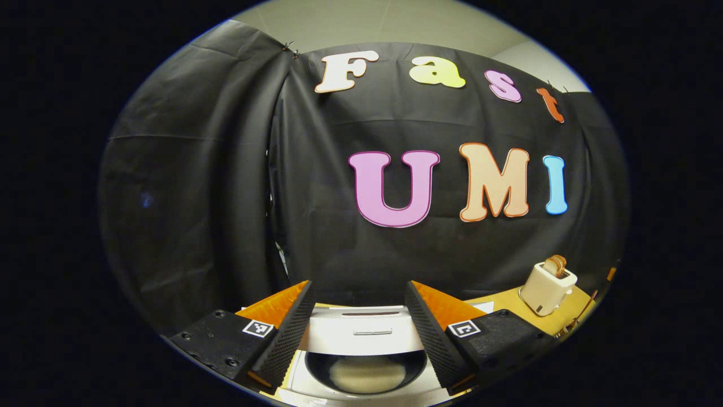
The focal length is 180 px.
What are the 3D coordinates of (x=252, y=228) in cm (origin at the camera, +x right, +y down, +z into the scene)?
(-36.1, 8.7, 52.4)

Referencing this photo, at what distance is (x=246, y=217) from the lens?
507 millimetres

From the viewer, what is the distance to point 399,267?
637 millimetres

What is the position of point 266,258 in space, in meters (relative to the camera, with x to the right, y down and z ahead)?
(-0.339, 0.217, 0.566)

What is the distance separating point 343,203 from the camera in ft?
2.107

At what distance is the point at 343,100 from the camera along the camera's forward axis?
60.9 cm

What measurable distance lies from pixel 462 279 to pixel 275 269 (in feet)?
2.470

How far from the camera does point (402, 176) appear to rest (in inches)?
23.76

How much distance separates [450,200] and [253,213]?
67.5 centimetres

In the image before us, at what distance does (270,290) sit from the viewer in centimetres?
55.2

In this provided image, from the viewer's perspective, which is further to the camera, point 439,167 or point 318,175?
point 318,175

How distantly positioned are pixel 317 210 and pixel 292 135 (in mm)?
341

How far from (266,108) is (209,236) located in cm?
55.7

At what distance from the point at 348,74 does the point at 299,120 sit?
0.333 metres

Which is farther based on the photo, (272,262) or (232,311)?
(272,262)

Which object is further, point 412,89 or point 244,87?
point 412,89

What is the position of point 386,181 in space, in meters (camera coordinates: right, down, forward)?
(0.091, -0.095, 0.617)

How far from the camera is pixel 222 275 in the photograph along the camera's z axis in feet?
1.275

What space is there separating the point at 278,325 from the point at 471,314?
0.118 meters

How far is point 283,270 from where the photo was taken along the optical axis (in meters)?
0.653

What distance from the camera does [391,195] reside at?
0.620m
